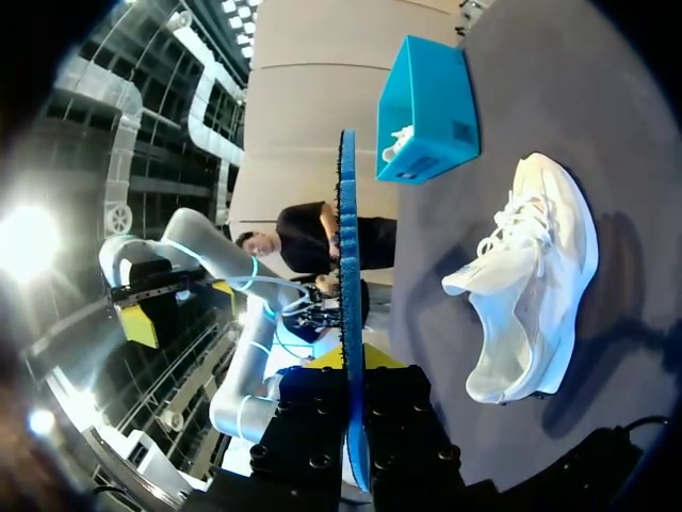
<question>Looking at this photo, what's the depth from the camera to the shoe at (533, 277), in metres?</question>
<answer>0.147 m</answer>
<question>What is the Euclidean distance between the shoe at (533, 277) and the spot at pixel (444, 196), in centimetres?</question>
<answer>40.9 cm</answer>
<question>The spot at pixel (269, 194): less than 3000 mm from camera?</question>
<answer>Yes</answer>
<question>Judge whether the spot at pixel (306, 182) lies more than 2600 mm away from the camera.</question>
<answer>No</answer>
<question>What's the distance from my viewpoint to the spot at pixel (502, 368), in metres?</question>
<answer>0.200 m</answer>
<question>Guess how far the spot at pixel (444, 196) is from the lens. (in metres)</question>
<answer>0.509 m</answer>
